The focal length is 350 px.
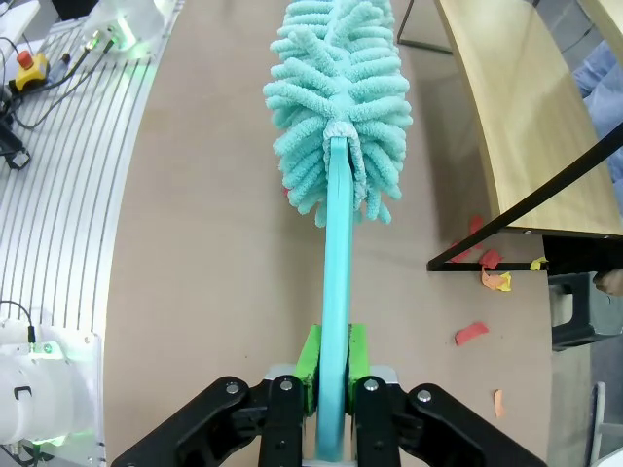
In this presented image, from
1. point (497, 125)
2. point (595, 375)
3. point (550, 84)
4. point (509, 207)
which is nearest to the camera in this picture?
point (509, 207)

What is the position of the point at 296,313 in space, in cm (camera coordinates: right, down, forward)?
(-1.6, 8.2, 39.4)

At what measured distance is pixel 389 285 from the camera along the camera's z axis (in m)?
0.411

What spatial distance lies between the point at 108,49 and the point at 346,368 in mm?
828

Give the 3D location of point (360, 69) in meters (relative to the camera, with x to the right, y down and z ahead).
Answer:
(0.021, -0.074, 0.138)

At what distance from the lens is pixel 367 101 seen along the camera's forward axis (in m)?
0.138

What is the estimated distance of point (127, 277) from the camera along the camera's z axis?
15.33 inches

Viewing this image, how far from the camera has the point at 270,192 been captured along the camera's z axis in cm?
43.4

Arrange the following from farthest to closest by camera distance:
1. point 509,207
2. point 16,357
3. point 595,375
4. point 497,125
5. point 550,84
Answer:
point 595,375 > point 16,357 > point 550,84 > point 497,125 > point 509,207

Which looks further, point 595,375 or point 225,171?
point 595,375

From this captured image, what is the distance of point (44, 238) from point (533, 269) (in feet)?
2.706

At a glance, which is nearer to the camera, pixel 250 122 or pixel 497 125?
pixel 497 125

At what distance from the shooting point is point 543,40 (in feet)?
1.176

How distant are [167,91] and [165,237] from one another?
0.232 m

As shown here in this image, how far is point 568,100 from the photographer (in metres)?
0.327

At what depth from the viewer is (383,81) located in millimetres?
135

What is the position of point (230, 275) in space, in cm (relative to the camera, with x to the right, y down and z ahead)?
(-9.4, 4.0, 40.1)

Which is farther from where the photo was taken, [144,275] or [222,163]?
[222,163]

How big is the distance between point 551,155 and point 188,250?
42.3cm

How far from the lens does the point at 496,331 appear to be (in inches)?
15.91

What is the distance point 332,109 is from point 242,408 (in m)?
0.113

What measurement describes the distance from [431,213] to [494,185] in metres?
0.165

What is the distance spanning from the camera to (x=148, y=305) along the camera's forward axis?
1.255 ft
